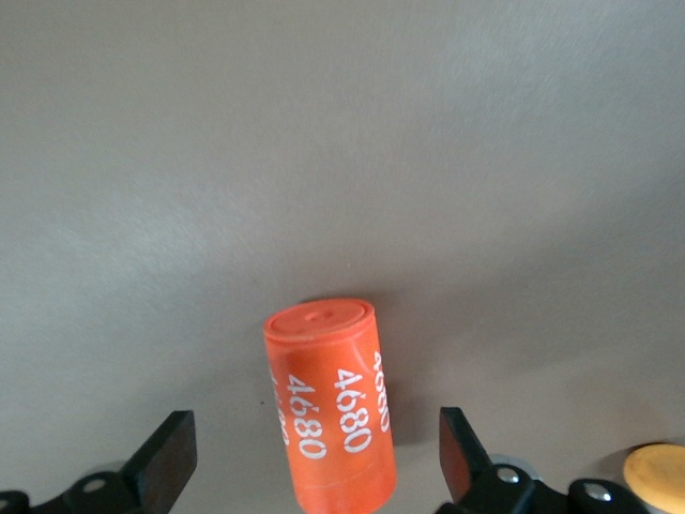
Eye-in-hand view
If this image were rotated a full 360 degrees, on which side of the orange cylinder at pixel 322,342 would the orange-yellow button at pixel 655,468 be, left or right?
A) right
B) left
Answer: A) right
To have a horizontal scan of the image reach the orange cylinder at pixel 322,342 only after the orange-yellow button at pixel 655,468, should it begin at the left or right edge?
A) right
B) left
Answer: A) right
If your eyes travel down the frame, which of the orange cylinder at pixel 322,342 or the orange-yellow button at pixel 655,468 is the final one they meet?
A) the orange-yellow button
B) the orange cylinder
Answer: A) the orange-yellow button
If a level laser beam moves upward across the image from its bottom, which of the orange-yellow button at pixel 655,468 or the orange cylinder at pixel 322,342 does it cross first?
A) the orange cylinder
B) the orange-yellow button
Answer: B) the orange-yellow button
